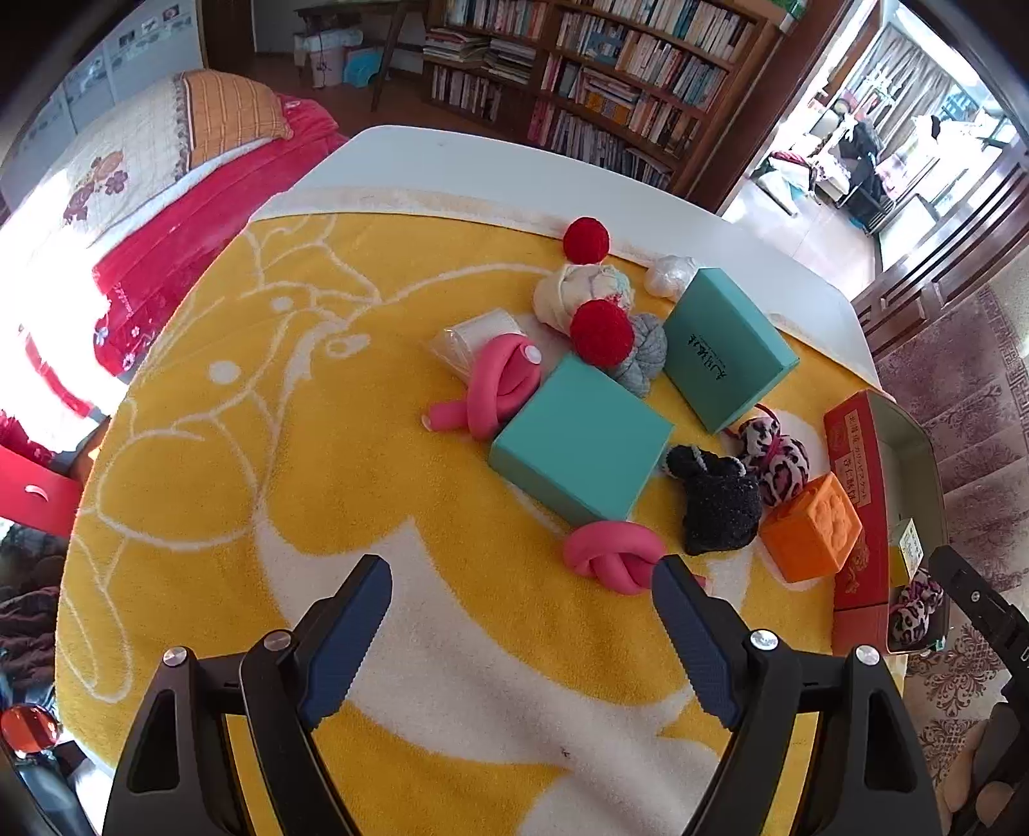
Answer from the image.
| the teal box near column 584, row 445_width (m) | 0.08 |
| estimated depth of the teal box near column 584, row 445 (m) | 0.21 |
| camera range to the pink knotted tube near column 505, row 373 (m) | 0.21 |
